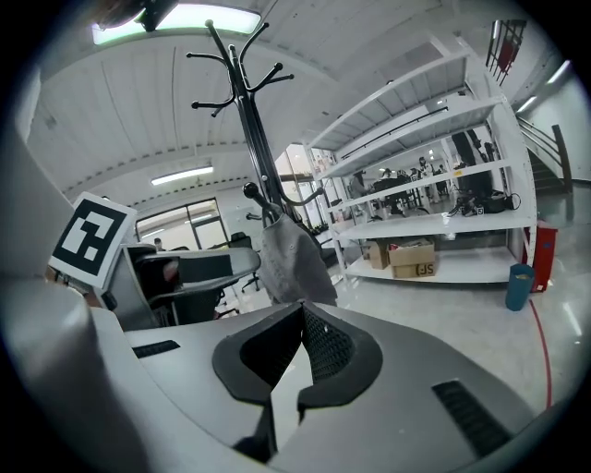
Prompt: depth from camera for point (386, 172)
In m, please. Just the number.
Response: 1.39

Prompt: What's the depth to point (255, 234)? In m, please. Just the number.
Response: 3.99

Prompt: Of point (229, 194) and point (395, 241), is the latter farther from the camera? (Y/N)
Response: N.

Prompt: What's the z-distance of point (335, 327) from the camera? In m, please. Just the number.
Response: 0.07

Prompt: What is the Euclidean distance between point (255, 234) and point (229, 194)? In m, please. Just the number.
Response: 1.49

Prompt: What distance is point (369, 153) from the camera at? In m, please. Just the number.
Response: 1.14

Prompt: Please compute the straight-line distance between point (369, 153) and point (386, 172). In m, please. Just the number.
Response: 0.43

